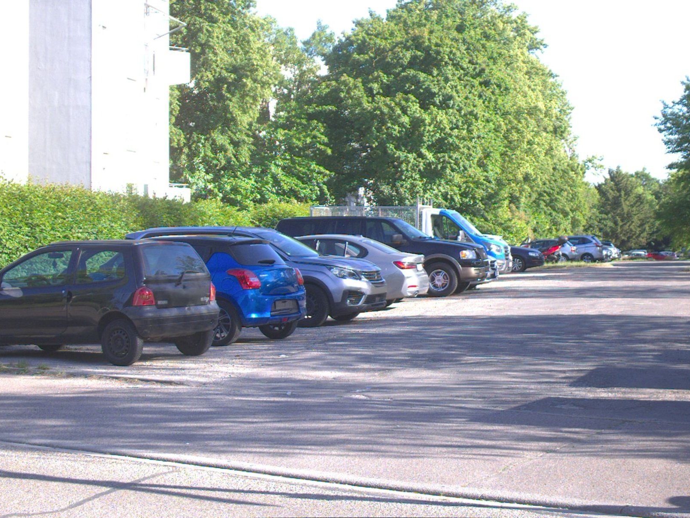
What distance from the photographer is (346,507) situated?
9084 mm

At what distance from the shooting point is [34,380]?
15.7 meters

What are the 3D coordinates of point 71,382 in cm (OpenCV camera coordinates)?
(-287, 128, 1556)

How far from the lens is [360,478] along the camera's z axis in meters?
10.2

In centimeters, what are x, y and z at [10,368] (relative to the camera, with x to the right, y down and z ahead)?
(-381, 124, 1687)

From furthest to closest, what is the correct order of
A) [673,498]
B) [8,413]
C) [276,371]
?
[276,371]
[8,413]
[673,498]

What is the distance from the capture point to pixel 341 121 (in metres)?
79.1

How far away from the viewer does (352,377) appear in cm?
1561

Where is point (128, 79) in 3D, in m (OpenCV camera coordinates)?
(-8.00, -6.57, 54.64)

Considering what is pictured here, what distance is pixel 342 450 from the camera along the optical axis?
440 inches

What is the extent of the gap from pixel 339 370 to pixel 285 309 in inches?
152

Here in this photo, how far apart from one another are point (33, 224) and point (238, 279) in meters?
11.4

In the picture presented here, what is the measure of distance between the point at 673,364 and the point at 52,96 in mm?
39959

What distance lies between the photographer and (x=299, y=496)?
940 cm

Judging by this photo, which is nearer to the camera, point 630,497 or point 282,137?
point 630,497

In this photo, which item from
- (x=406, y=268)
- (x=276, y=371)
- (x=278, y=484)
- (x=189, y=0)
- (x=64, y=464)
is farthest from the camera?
(x=189, y=0)

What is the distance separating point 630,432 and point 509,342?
288 inches

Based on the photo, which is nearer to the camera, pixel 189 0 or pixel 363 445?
pixel 363 445

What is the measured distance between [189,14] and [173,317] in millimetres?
55490

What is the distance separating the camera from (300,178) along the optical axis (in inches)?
2867

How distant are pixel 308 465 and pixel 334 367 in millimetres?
5685

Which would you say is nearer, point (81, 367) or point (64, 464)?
point (64, 464)

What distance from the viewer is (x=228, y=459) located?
11012 millimetres
